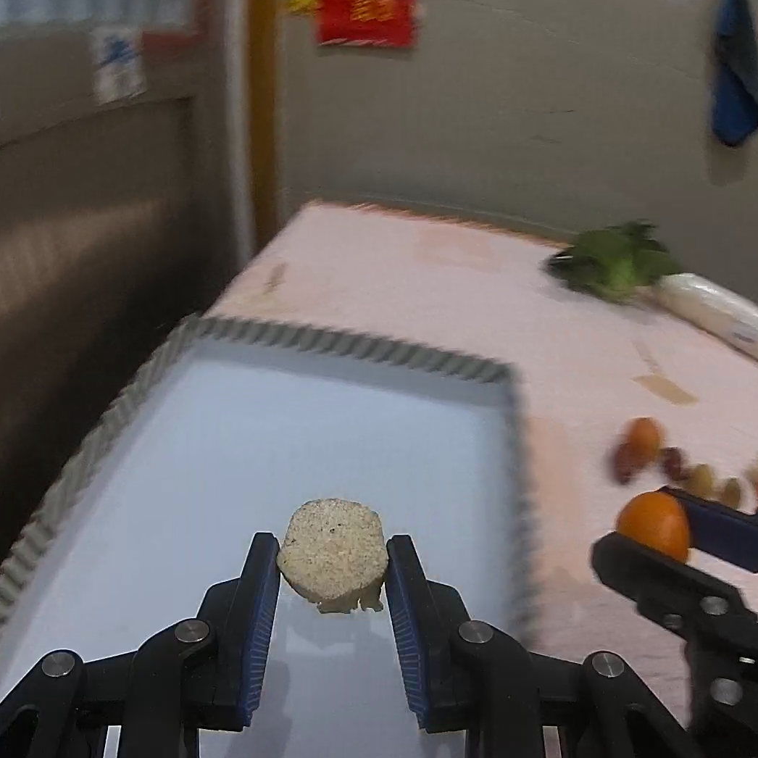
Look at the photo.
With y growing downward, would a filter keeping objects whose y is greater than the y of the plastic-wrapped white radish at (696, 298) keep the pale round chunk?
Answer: yes
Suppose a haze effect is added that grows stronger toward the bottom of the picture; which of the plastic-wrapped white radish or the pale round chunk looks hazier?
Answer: the pale round chunk
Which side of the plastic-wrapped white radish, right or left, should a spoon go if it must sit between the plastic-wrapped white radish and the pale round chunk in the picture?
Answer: left
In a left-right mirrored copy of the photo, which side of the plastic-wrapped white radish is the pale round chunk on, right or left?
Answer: right
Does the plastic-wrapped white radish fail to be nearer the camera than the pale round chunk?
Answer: yes
